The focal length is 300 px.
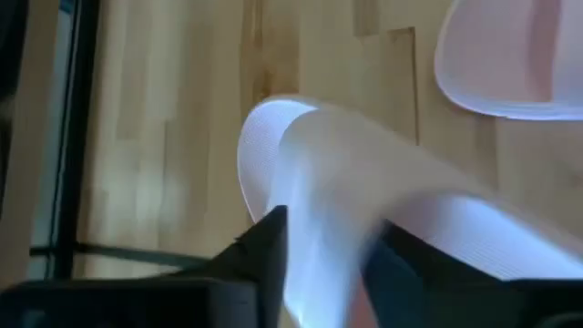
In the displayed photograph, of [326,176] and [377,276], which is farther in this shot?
[326,176]

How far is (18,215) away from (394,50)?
0.23 m

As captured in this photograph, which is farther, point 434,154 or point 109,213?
point 109,213

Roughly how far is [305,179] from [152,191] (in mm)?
223

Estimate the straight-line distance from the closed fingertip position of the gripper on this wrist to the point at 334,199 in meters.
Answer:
0.009

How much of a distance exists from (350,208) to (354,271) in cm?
2.0

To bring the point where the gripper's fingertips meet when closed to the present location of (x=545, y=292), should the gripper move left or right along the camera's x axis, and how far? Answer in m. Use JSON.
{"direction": "right", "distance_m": 0.020}

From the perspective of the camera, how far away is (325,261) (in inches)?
4.09

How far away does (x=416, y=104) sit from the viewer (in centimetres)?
19.9

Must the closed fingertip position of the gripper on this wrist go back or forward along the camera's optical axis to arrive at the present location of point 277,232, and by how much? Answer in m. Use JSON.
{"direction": "back", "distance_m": 0.028}

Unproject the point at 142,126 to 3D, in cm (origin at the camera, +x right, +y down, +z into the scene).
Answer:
(-15.9, -4.2, 30.8)

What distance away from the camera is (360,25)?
22.2cm

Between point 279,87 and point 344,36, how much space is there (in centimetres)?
6.4

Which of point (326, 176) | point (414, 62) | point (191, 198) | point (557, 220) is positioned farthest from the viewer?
point (191, 198)

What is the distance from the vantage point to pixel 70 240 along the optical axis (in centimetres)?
32.7

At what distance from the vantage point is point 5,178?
116 millimetres

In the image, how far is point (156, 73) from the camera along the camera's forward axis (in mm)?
309

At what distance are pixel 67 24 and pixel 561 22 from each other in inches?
18.74

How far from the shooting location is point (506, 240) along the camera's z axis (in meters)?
0.15

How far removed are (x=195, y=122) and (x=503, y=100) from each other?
24.0 centimetres

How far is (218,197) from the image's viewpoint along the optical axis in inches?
10.15

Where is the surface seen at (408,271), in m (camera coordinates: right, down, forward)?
(0.025, 0.023, 0.064)

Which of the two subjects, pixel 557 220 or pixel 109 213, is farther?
pixel 109 213

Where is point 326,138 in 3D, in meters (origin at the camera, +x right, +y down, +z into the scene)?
(0.014, -0.012, 0.131)

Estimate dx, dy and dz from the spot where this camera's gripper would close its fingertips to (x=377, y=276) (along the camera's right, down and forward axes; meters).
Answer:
(0.013, 0.011, -0.029)

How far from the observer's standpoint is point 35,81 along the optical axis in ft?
0.43

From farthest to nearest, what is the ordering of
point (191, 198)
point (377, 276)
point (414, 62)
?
1. point (191, 198)
2. point (414, 62)
3. point (377, 276)
